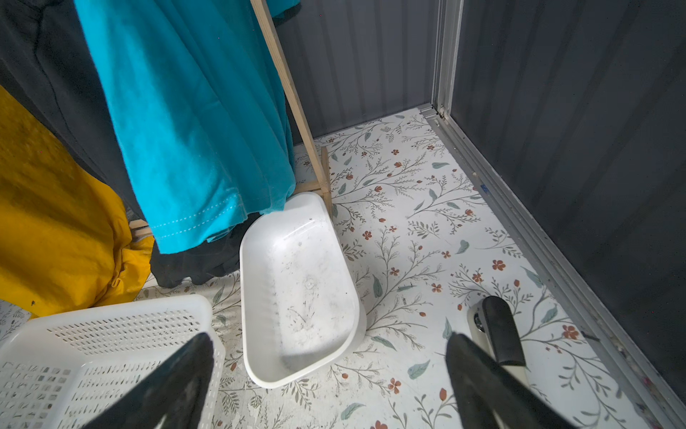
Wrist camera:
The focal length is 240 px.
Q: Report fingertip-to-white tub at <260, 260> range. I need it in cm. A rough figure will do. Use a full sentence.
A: The gap from the gripper tips to the white tub at <260, 260> is around 38 cm.
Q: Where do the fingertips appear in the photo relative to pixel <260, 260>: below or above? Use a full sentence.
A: In the photo, the fingertips are below pixel <260, 260>.
